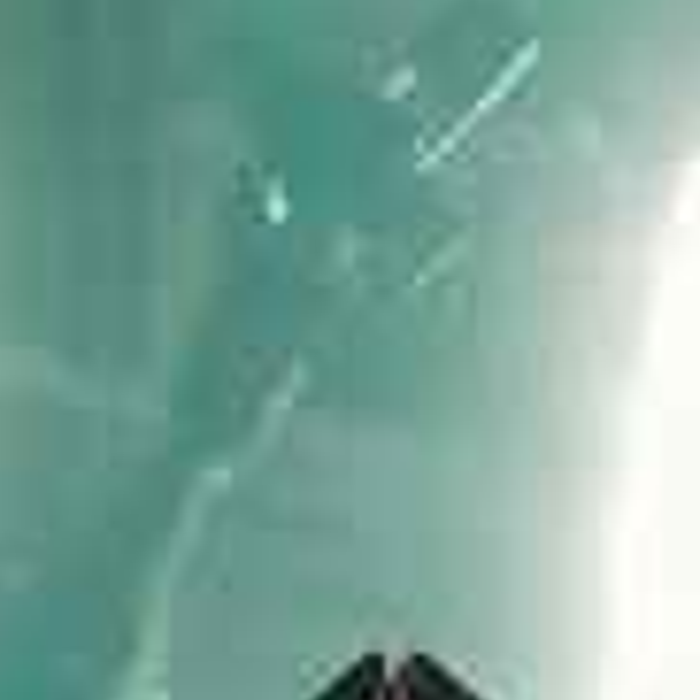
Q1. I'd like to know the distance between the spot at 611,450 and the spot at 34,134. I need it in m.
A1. 0.174 m

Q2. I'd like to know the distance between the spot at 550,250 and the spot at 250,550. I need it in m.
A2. 0.104 m

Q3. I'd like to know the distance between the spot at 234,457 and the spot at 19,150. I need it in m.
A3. 0.102 m

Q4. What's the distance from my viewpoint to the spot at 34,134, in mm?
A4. 453 mm

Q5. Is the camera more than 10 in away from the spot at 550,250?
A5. yes

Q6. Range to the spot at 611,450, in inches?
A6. 14.8 in

